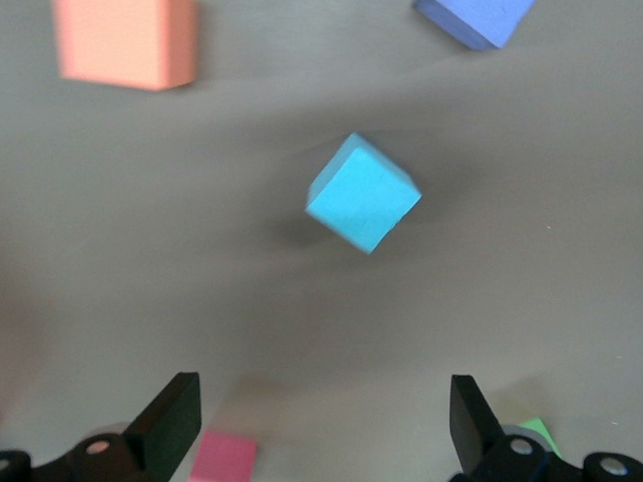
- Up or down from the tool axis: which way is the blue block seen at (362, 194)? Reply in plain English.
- To aim directly at the blue block seen at (362, 194), the end effector must shift, in its own frame, up.
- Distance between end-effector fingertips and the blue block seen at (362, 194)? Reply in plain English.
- The distance separating the blue block seen at (362, 194) from the fingertips is 6.5in.
